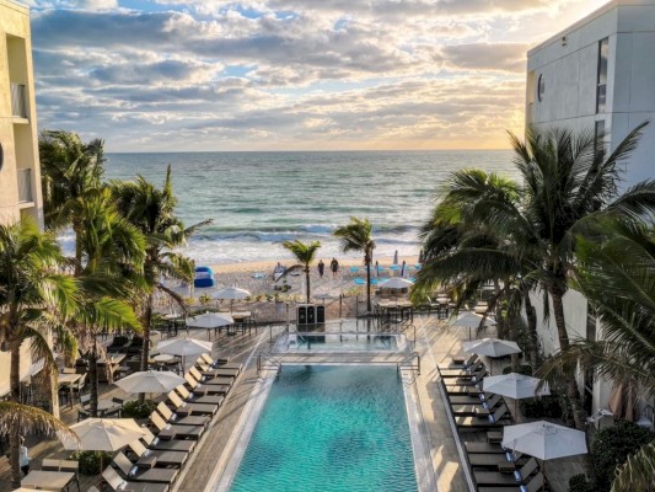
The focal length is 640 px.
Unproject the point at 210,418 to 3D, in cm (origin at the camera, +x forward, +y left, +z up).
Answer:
(1592, 291, -430)

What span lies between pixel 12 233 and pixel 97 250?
7.22 feet

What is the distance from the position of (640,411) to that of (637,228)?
8.20 metres

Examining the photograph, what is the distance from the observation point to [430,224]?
20394 millimetres

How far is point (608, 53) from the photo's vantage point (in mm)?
15410

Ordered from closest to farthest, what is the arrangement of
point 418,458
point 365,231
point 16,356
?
point 16,356
point 418,458
point 365,231

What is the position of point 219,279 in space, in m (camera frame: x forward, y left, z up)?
(38.43, 6.50, -2.03)

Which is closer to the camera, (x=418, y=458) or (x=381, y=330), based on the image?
(x=418, y=458)

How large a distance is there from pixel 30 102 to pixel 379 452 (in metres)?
13.8

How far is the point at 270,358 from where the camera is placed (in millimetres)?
21064

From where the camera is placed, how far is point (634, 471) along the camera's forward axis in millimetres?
6940

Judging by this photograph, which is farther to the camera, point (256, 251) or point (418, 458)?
point (256, 251)

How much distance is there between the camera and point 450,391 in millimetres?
17034

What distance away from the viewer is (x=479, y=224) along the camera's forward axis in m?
12.8

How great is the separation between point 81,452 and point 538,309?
16.1 m

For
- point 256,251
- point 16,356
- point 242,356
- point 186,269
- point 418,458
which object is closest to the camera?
point 16,356

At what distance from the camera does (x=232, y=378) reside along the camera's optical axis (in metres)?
18.7

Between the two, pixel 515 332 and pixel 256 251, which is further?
pixel 256 251

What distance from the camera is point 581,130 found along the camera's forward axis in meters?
17.4

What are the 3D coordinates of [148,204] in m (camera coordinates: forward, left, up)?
(17.48, 4.90, 1.12)

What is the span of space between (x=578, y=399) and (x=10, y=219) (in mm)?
14825

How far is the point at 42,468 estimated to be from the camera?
42.4ft

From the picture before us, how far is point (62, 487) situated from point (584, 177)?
37.6 ft
